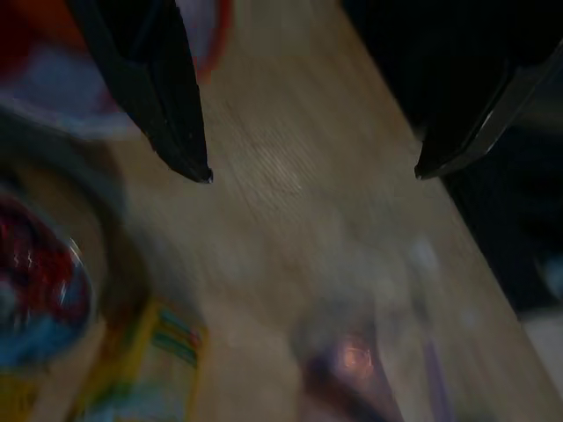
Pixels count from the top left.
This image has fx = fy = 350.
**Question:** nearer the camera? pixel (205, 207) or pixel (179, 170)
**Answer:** pixel (179, 170)

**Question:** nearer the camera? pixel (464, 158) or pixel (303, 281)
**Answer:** pixel (464, 158)

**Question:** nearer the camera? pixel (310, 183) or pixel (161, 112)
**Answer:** pixel (161, 112)

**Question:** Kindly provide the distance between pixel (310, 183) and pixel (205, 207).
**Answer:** 3.4 inches

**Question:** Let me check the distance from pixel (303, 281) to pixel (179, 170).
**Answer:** 9.9 inches

